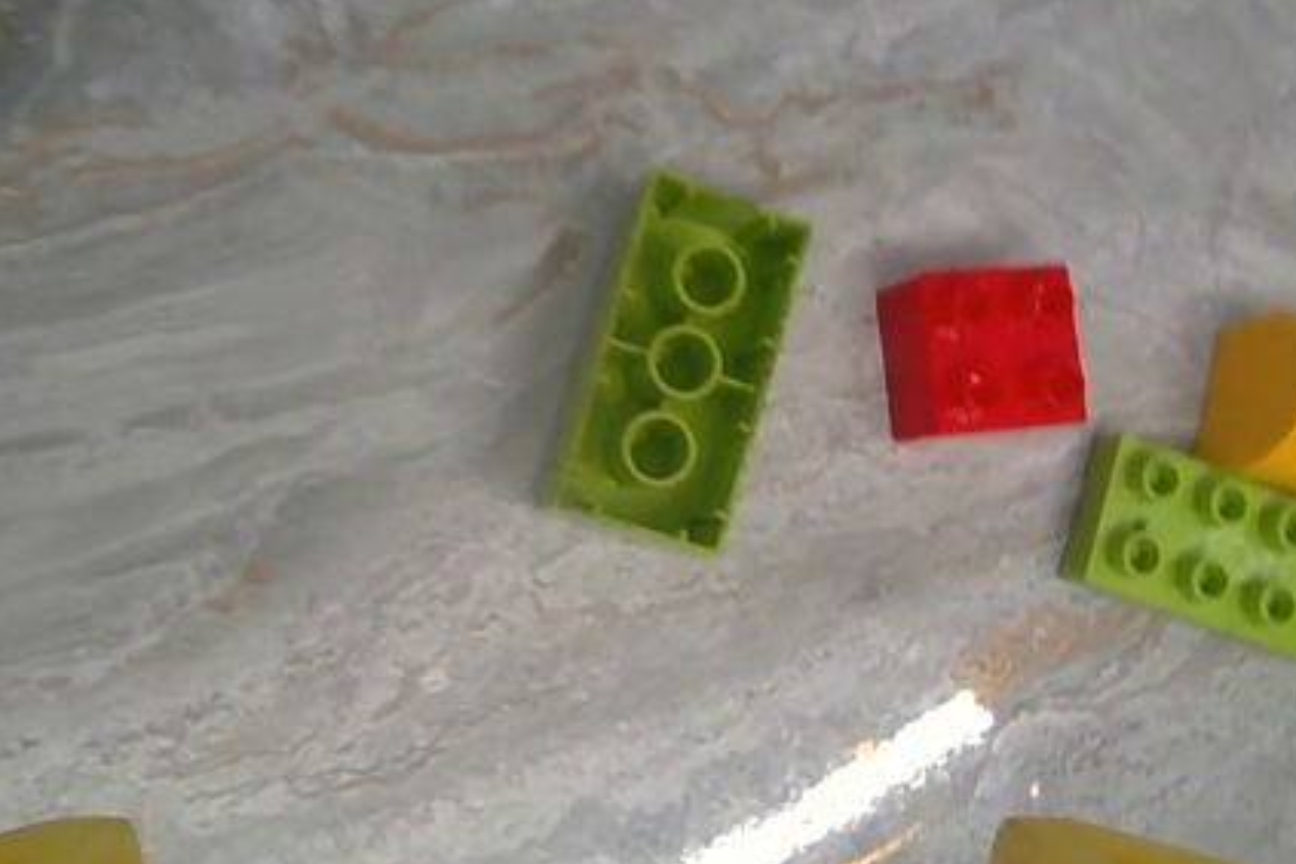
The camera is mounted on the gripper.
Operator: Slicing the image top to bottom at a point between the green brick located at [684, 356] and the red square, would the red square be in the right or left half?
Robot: right
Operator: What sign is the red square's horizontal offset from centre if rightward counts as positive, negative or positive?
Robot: positive
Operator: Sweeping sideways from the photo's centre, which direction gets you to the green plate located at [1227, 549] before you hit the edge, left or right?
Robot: right
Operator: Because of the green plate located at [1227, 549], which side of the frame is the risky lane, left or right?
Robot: right
